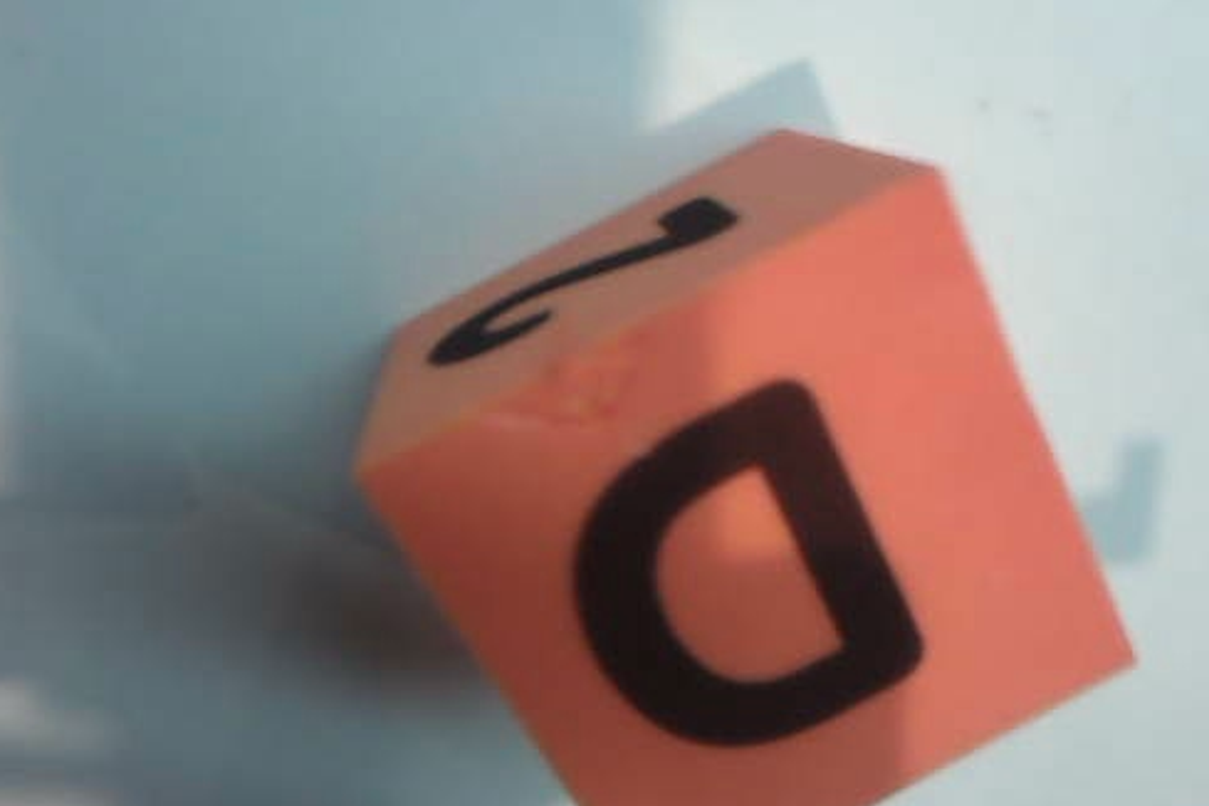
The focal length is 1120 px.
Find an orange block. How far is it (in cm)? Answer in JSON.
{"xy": [715, 473], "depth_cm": 9.0}
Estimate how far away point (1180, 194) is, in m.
0.146
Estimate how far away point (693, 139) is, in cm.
13.2
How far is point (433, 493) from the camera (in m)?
0.086
